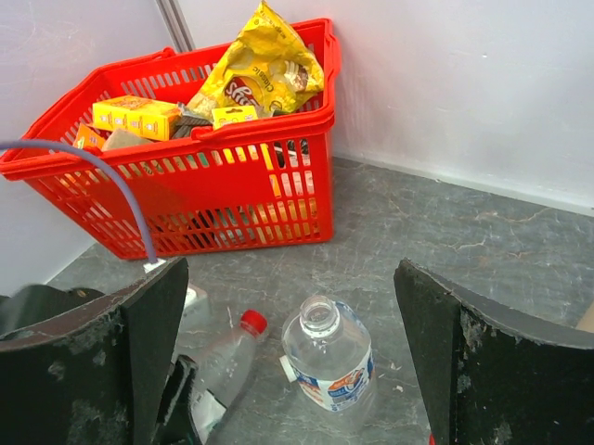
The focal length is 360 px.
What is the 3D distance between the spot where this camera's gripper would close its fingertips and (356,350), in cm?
16.4

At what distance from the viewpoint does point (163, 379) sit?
12.3 centimetres

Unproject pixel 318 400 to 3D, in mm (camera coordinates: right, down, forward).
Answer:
(21, 157, 322)

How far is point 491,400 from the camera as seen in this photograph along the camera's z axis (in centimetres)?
7.9

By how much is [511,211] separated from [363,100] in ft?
0.999

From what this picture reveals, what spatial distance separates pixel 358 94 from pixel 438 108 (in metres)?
0.141

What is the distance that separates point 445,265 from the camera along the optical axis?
0.498 meters

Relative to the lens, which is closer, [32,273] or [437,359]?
[437,359]

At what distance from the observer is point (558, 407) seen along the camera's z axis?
0.061 meters

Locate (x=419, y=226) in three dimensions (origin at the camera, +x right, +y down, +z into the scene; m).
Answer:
(0.191, 0.004, 0.556)

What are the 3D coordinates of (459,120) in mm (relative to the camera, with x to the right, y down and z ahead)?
(257, -162, 564)

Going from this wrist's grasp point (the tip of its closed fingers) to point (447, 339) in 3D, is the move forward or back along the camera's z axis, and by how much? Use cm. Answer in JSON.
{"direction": "back", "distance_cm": 4.9}

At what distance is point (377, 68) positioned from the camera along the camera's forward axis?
588 millimetres

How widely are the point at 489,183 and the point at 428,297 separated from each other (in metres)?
0.559

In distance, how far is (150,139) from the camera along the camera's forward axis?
0.600m

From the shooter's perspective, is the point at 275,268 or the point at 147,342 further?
the point at 275,268

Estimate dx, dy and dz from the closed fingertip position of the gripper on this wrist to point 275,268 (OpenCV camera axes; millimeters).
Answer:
(-29, 51, 409)

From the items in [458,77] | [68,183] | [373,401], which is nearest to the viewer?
[373,401]

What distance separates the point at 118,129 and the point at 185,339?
12.45 inches

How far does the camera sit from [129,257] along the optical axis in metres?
0.625

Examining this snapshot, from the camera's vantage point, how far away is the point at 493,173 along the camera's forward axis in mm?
588

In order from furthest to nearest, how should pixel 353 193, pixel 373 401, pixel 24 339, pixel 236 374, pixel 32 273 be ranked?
1. pixel 32 273
2. pixel 353 193
3. pixel 236 374
4. pixel 373 401
5. pixel 24 339

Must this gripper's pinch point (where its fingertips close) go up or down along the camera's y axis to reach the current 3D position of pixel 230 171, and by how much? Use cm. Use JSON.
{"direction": "up", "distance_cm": 8.2}

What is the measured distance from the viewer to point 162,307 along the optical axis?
4.81 inches

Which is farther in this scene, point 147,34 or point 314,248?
point 147,34

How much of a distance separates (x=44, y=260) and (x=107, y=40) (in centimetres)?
43.9

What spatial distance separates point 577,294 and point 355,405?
31.4 cm
